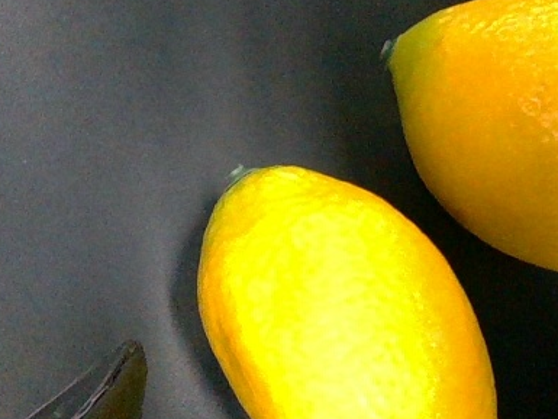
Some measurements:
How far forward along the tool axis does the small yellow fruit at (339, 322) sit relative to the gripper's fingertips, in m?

0.008m

